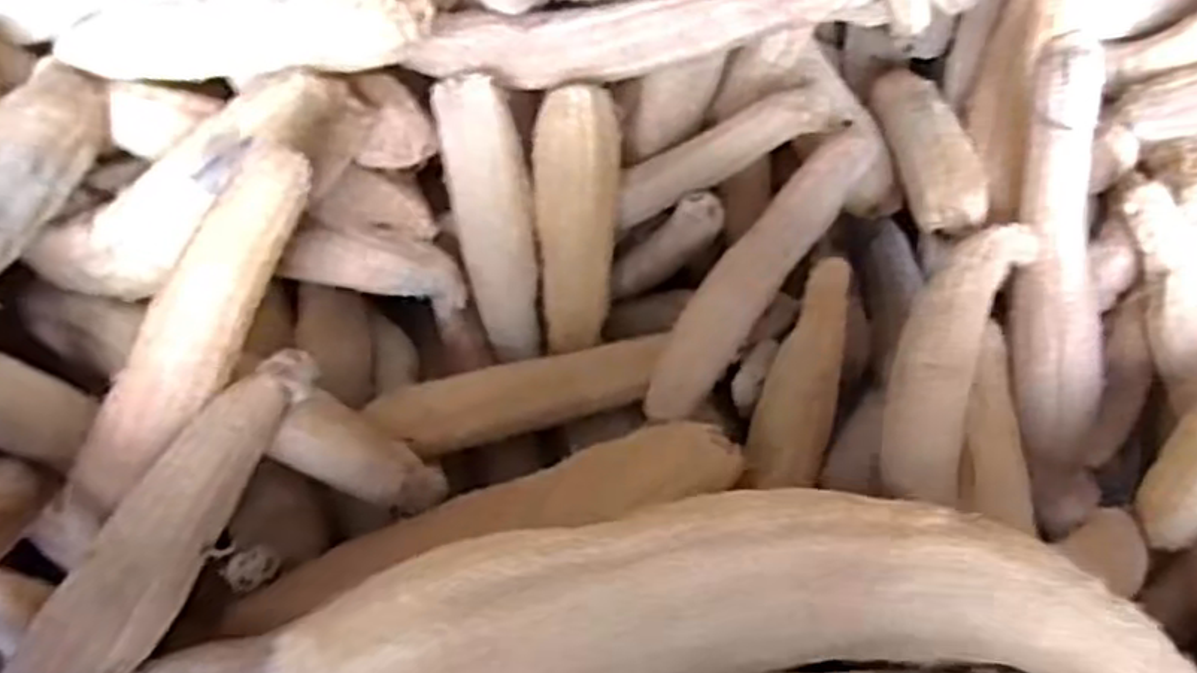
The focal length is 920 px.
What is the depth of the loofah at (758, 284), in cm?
86.1
